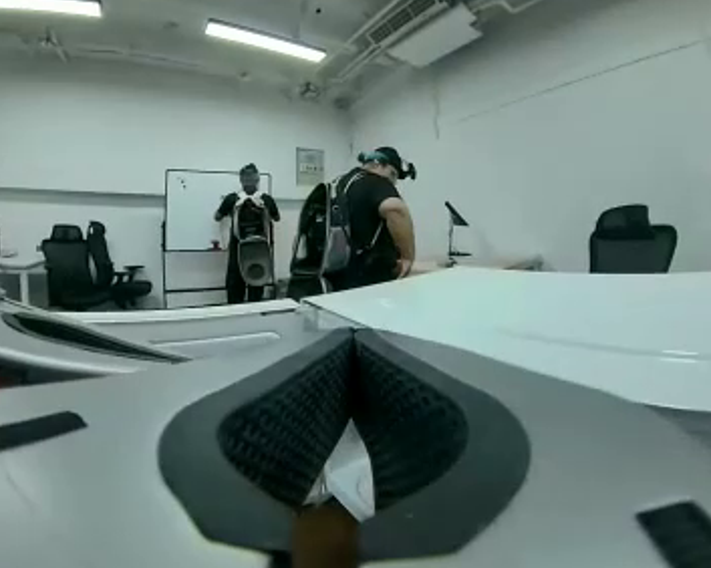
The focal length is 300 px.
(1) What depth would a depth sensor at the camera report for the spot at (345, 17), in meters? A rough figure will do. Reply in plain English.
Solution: I'd say 2.4 metres.
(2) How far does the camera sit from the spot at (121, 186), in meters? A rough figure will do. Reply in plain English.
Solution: 2.9 metres.
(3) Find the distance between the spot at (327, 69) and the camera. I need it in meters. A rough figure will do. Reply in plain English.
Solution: 3.3 metres, roughly.
